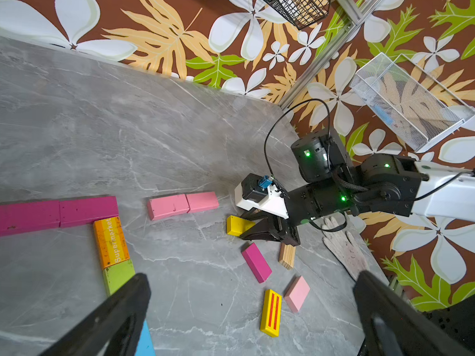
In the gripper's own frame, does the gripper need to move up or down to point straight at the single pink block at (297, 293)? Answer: down
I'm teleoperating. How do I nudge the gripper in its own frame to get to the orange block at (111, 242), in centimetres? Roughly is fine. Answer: left: 18 centimetres, down: 11 centimetres, forward: 13 centimetres
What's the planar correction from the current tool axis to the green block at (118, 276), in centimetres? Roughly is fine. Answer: left: 16 centimetres, down: 14 centimetres
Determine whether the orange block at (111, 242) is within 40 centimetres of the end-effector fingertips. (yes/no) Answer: yes
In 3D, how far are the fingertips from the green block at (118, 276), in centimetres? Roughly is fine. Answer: 23 centimetres
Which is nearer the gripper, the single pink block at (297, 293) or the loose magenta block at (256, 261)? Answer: the loose magenta block
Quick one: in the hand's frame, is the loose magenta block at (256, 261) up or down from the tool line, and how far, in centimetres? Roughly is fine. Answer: down: 23 centimetres
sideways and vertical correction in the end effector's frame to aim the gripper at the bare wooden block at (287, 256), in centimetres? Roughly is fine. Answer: right: 8 centimetres, down: 27 centimetres
